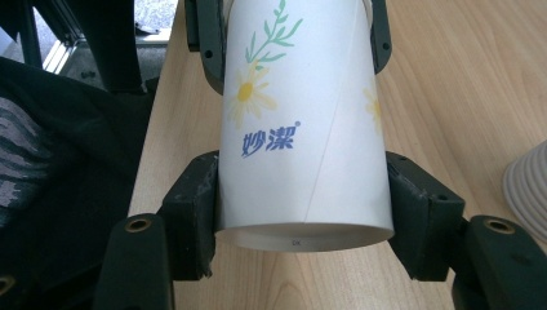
> What's the camera's distance to pixel (x=323, y=14), in centimetres? No need to be exact. Don't use digits.
Eight centimetres.
> If I'm looking through this camera, how far away is the cup at (x=303, y=160), in centimetres? No need to be exact. Don't use digits.
Seven centimetres.
> Is pixel (x=210, y=102) located more distant from the camera compared to pixel (x=367, y=293)? Reply YES or NO.
YES.
> Depth to pixel (x=149, y=71), please. [centimetres] No need to be exact. Don't use digits.
One hundred four centimetres.
